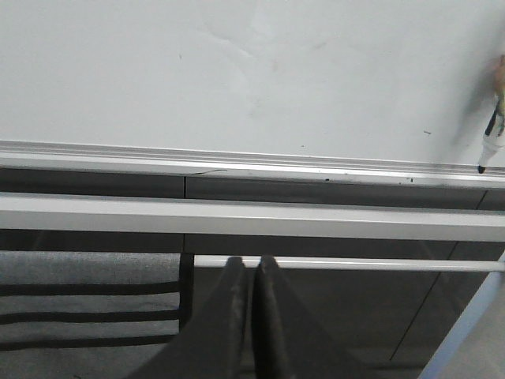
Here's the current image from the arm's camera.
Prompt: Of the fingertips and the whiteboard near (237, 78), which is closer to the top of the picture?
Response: the whiteboard near (237, 78)

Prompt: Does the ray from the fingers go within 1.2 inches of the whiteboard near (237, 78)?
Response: no

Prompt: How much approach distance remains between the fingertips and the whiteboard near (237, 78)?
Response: 14.5 centimeters

